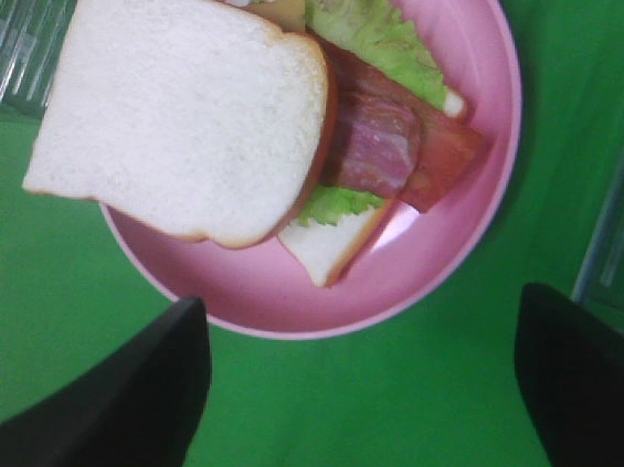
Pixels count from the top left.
Question: gripper pushed 4 inches where it points... still short of the plate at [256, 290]?
Answer: Yes.

Question: I need to know whether the bacon at [450, 144] is less than 3 inches from the hand's fingertips.
Answer: No.

Question: How far off are the gripper fingertips from the bread at [188, 121] (inches)?
Answer: 5.8 inches.

Question: Looking at the image, how far left or right of the fingertips is the plate (inches)?
Answer: Left 1.8 inches.

